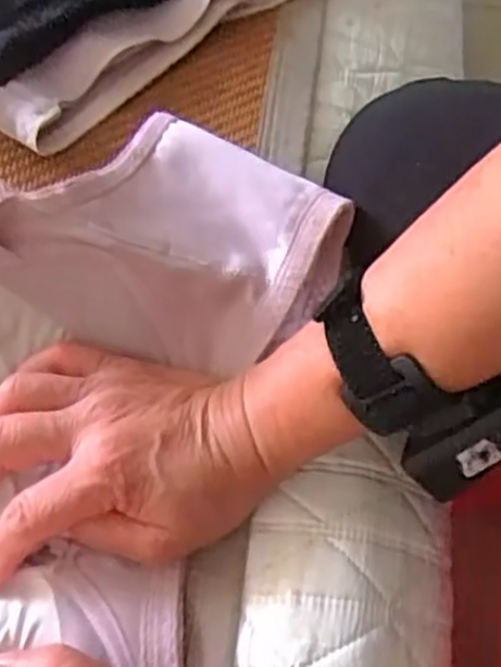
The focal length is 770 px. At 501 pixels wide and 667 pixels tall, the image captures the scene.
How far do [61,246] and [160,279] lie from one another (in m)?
0.04

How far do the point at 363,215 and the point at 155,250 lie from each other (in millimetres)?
99

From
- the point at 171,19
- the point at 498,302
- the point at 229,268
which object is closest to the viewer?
the point at 498,302

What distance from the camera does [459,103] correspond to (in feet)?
1.23

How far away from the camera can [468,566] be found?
49.7 cm

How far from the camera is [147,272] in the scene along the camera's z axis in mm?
353

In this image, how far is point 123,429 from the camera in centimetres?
31.5

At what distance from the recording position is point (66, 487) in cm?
30.5

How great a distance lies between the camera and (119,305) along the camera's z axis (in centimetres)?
35.7

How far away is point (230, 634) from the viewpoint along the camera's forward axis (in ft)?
1.06

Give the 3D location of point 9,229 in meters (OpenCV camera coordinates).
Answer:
(-0.103, -0.045, 0.336)

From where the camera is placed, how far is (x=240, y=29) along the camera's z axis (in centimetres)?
44.6

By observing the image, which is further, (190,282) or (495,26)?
(495,26)

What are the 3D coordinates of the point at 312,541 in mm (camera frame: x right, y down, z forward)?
(27, 90, 340)

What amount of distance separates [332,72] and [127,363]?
0.22 meters

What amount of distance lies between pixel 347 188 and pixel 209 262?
7.6 cm

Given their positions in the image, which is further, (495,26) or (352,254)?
(495,26)

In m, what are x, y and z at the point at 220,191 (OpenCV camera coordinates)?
(-0.014, -0.068, 0.372)

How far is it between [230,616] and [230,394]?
9.1 cm

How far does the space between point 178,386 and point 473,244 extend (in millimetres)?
150

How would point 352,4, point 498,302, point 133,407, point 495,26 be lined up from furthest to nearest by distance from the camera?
point 495,26, point 352,4, point 133,407, point 498,302

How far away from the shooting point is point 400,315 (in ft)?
0.93

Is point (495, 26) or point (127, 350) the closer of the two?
point (127, 350)
